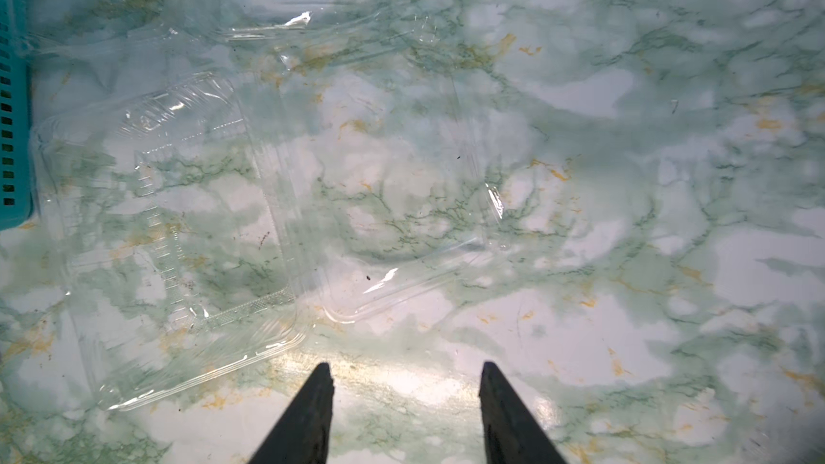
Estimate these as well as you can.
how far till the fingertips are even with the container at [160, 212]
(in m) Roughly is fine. 0.16 m
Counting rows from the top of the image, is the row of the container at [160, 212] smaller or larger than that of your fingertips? smaller
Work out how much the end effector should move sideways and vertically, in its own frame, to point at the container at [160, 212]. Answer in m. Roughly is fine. left: 0.19 m; down: 0.04 m
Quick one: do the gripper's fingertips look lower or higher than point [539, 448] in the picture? higher
